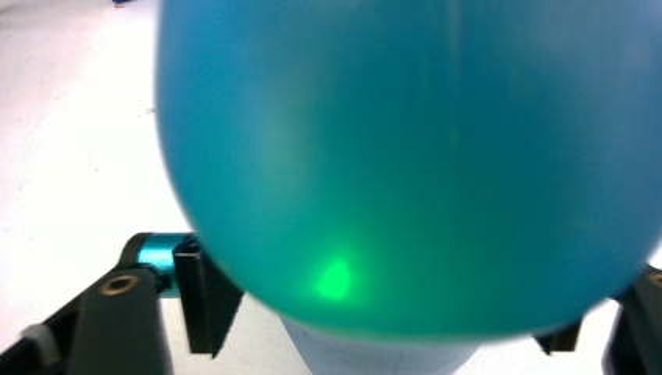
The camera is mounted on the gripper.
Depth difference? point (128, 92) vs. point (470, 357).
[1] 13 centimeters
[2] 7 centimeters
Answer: 1
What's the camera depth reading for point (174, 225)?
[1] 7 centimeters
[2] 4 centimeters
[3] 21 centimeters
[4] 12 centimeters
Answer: 3
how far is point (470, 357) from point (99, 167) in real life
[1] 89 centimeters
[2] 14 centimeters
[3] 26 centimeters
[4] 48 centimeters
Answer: 3
